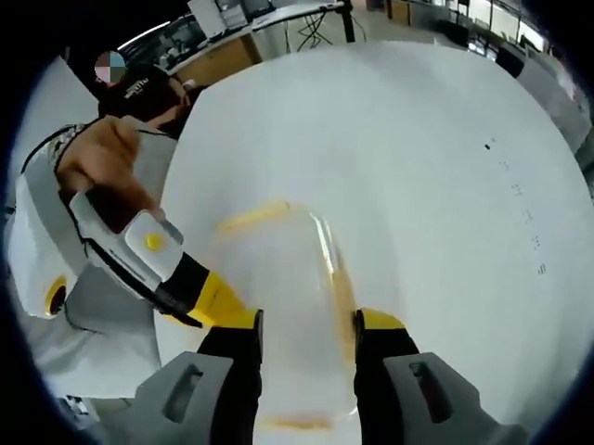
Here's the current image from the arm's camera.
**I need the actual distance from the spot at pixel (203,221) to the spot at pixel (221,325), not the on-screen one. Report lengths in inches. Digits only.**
8.4

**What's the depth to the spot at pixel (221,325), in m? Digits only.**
0.083

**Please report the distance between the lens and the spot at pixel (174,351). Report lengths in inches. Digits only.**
7.9

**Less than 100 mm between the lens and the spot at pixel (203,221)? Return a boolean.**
false

